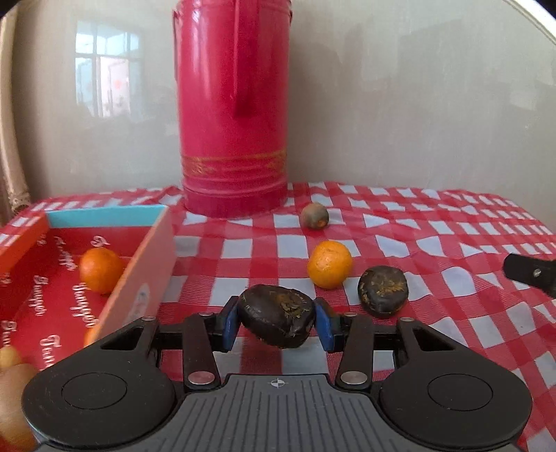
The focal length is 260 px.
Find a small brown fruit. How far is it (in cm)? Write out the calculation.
Pixel: (314, 215)
Opposite edges: (301, 212), (328, 221)
Apparent size = √((328 − 301)² + (221 − 212)²) = 28 px
True size ≈ 3.3 cm
Distance = focal length × true size / apparent size = 260 × 3.3 / 28 = 30.6 cm
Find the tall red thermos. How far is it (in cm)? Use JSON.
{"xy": [233, 104], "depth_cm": 24.0}
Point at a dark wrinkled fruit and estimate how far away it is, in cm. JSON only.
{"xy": [276, 314], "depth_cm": 12.1}
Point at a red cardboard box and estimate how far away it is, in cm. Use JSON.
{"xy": [145, 264], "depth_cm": 16.3}
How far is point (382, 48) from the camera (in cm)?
32.9
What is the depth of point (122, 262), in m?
0.197
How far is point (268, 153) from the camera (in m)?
0.298
